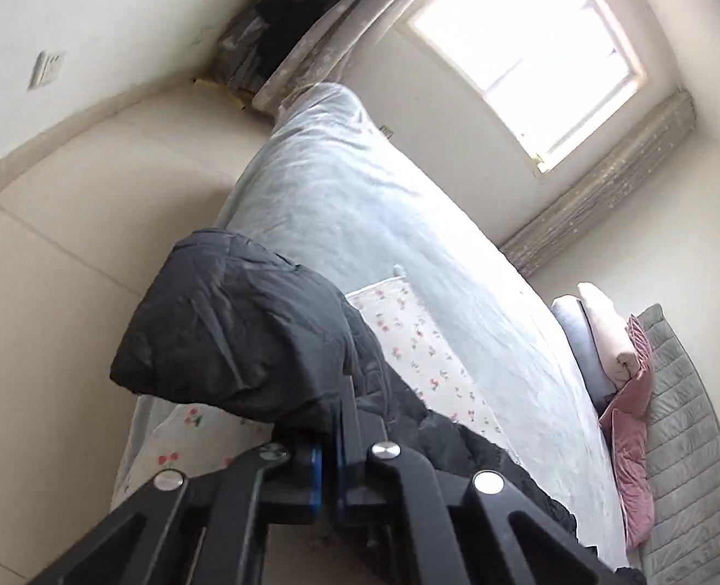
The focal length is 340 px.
Operator: Say how far the spot at <309, 59> is from the spot at <52, 234>. I need it in feet. A rough figure will do.
Robot: 4 ft.
Operator: distance camera the spot at <600, 308>
I need it in feet. A rough figure will do.
Robot: 5 ft.
Operator: Which is nearer in depth, the spot at <52, 234> or the spot at <588, 377>?
Robot: The spot at <52, 234>.
Operator: Pick the farther one: the spot at <545, 295> or the spot at <585, 315>.
Robot: The spot at <545, 295>.
Operator: depth from camera for the spot at <309, 59>
I need it in feet. A rough figure will do.
Robot: 4 ft.
Operator: The spot at <535, 201>: more than 13 ft from the lens or not? Yes or no?
Robot: No.
Operator: I want to know how far the spot at <545, 295> is from the spot at <600, 308>. I need it in feet. A rough figure will do.
Robot: 3 ft.
